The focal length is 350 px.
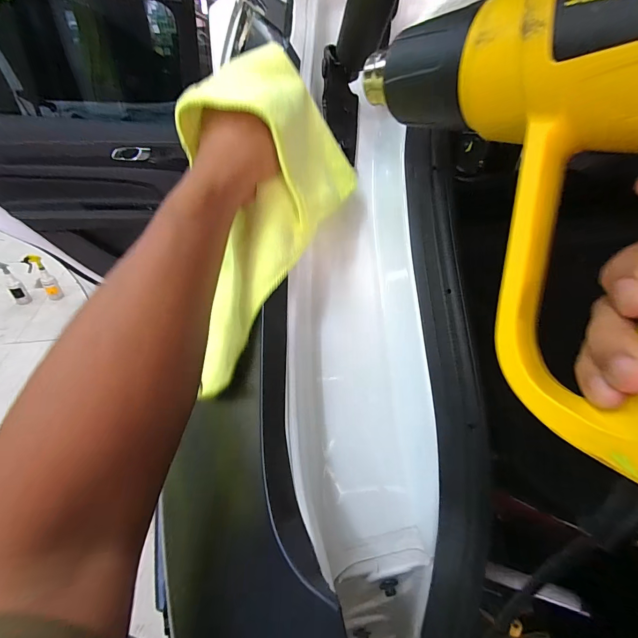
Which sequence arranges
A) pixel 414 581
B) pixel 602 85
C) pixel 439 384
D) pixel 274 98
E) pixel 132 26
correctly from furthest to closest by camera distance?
pixel 132 26
pixel 414 581
pixel 439 384
pixel 274 98
pixel 602 85

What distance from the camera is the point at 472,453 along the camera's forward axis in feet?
0.83

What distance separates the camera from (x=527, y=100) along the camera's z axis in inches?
6.27

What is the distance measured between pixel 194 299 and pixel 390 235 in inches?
8.01

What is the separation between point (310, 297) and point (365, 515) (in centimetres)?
19.9

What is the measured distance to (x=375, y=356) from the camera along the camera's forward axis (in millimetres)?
331

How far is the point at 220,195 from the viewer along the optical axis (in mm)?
230

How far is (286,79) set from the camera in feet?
0.93

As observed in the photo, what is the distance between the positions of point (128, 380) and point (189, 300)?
58 mm

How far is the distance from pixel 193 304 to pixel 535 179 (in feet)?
0.65

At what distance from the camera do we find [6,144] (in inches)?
53.38

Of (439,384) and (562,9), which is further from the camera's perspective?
(439,384)

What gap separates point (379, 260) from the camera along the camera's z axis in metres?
0.34

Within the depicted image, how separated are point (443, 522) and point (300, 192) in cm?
29.0

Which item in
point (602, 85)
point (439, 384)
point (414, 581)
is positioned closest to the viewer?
point (602, 85)

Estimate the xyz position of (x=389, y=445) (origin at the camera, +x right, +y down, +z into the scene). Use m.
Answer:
(0.065, 0.115, 0.316)

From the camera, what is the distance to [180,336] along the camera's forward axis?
0.695ft

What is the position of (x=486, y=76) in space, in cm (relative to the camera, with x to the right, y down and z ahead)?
(8.1, -11.8, 16.9)

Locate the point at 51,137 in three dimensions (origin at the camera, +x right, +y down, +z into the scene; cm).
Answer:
(-116.1, -78.9, 151.2)

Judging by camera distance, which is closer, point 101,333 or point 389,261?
point 101,333

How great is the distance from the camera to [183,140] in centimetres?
26.7

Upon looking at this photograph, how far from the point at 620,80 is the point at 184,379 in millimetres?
252

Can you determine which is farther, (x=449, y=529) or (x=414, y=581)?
(x=414, y=581)
